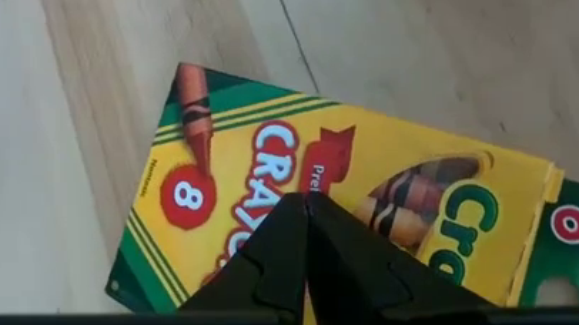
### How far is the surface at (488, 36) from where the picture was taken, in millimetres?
~90 millimetres.

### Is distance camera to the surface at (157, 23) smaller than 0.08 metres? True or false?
False.

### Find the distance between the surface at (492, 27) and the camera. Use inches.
~3.5 inches.

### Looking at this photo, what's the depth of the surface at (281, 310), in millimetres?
~59 millimetres.

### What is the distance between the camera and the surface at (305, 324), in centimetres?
~9.7 centimetres.

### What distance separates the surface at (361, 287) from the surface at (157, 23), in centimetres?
~8.7 centimetres.

